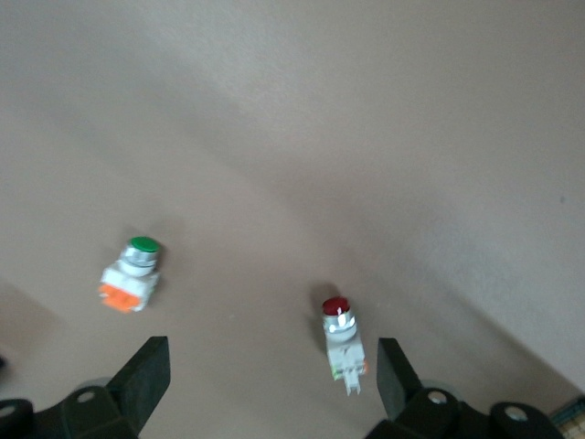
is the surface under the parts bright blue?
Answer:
no, the surface is a plain greyish beige.
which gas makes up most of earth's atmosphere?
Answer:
nitrogen
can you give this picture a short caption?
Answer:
two push button switches below a robot gripper
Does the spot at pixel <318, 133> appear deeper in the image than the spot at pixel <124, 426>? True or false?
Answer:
True.
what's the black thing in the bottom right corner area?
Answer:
a gripper finger
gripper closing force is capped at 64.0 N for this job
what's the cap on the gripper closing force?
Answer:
the closing force is capped at 64.0 N.
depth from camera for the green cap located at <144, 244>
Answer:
31.1 cm.
